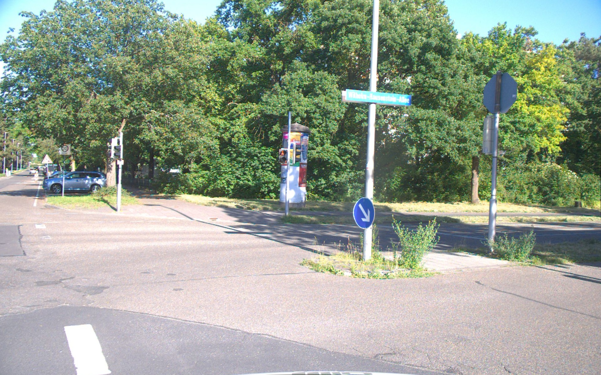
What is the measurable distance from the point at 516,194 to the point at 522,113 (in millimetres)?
10752

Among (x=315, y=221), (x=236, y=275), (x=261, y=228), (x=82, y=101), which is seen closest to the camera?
(x=236, y=275)

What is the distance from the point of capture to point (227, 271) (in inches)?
334

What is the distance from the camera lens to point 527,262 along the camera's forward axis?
35.8 feet

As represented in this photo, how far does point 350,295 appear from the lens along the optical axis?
7125 millimetres

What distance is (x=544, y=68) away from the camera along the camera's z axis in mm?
33663

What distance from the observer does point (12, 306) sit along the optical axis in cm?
571

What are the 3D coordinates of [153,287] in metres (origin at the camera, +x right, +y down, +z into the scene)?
(-2.10, 1.36, 7.02)

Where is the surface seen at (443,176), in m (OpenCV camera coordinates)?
(12.50, -0.67, 45.70)

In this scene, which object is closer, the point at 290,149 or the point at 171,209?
the point at 290,149

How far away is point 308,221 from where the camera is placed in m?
20.9

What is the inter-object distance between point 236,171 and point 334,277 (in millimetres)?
25518

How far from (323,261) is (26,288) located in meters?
4.82

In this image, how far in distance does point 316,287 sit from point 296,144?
19078 mm

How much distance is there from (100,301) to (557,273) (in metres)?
8.22

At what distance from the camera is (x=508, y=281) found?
28.7 feet

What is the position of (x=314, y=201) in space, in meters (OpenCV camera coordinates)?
(0.53, 0.96, 30.65)

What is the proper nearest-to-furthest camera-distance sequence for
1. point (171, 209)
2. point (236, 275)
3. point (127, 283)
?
point (127, 283), point (236, 275), point (171, 209)

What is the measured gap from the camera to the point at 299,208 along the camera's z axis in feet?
85.5

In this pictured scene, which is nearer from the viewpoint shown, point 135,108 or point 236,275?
point 236,275

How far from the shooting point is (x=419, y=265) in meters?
9.39

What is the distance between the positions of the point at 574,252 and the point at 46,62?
23.5 meters

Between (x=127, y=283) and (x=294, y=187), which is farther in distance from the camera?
(x=294, y=187)
